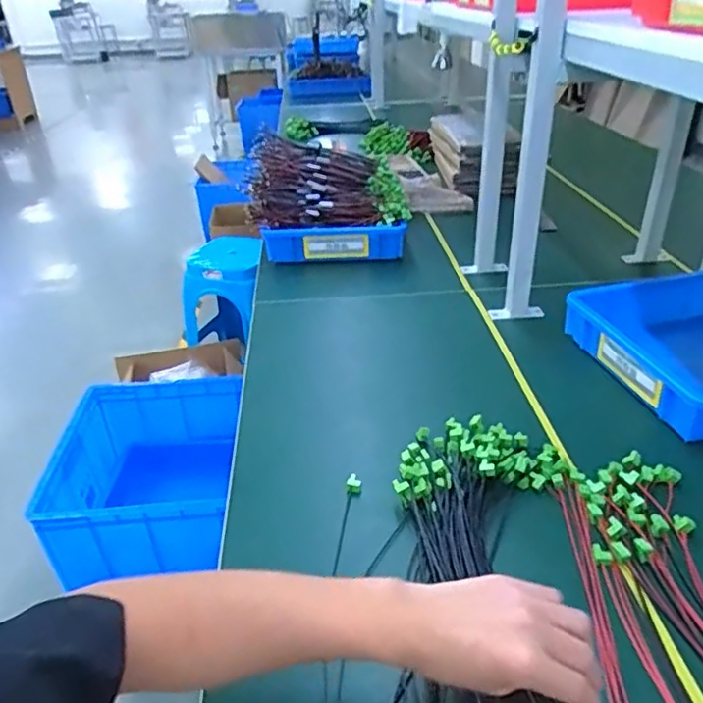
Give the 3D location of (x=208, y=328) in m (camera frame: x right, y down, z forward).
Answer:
(-0.523, -0.084, 2.202)

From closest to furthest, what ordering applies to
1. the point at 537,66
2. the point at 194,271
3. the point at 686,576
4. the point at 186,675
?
the point at 186,675, the point at 686,576, the point at 537,66, the point at 194,271

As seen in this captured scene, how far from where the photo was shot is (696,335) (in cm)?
96.2

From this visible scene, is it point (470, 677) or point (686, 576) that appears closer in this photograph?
point (470, 677)

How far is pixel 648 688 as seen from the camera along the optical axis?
1.586ft

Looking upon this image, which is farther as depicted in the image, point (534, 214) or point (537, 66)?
point (534, 214)

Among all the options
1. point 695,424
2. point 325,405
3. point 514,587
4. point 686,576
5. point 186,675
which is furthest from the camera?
point 325,405

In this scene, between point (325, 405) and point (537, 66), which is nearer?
point (537, 66)

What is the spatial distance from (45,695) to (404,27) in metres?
1.93

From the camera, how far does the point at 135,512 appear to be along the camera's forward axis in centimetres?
102.3

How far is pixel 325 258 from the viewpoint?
1.22m

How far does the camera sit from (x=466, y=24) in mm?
1679

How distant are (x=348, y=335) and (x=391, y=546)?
0.54 meters

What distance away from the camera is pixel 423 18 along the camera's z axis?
1.77 metres

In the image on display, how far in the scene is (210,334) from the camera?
2.18m

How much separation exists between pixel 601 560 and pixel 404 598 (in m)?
0.25

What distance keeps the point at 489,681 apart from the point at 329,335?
750mm

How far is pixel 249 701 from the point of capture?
1.560 feet

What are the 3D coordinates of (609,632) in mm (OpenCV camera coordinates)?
(224, 244, 522)

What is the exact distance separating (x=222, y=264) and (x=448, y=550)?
1.45 meters

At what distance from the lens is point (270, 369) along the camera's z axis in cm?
107.8

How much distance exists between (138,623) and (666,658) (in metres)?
0.42

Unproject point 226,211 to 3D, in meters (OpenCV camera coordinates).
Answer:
(-0.521, -0.582, 2.506)
